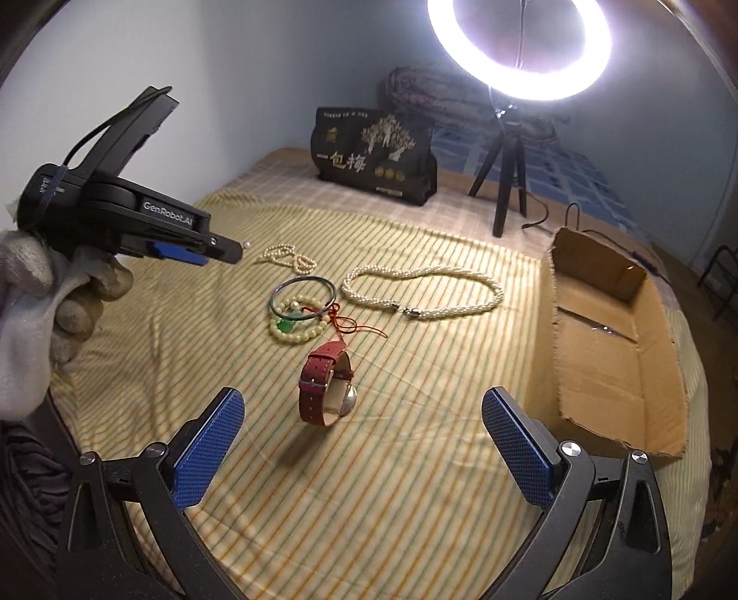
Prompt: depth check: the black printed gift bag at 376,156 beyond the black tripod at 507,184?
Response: Yes

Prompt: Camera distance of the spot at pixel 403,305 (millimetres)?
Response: Approximately 281 mm

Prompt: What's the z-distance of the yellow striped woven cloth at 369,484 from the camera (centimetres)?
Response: Approximately 17.1 cm

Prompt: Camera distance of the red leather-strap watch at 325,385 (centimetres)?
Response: Approximately 17.0 cm

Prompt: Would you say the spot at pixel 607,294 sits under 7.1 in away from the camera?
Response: No

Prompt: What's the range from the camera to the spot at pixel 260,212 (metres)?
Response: Approximately 0.413 m

